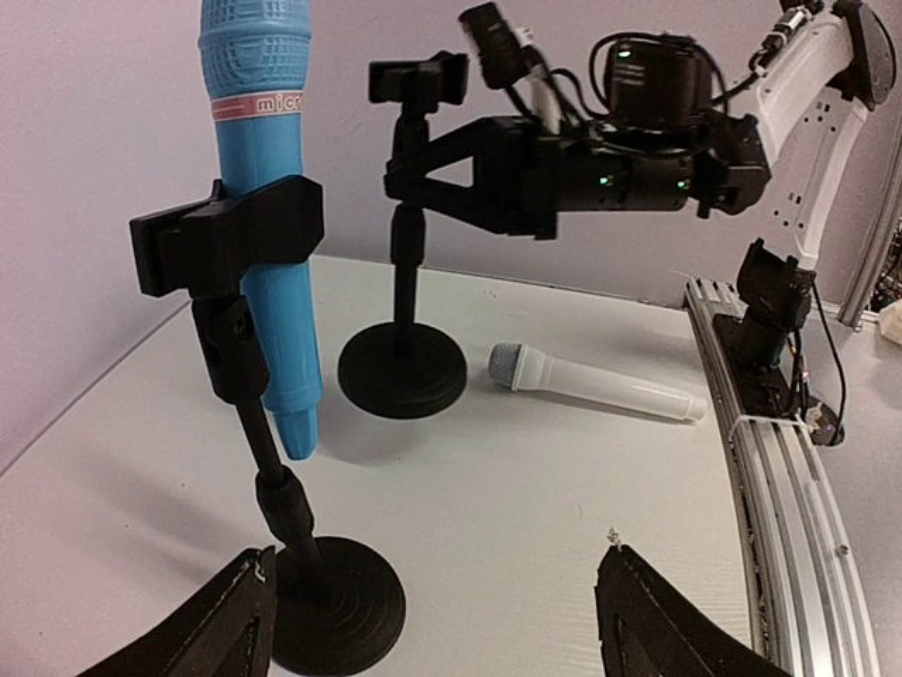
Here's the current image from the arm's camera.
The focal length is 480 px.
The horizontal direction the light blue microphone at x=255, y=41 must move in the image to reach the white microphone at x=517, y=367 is right.
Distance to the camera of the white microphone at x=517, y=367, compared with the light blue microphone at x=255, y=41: farther.
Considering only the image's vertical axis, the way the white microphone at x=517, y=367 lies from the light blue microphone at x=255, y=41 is down.
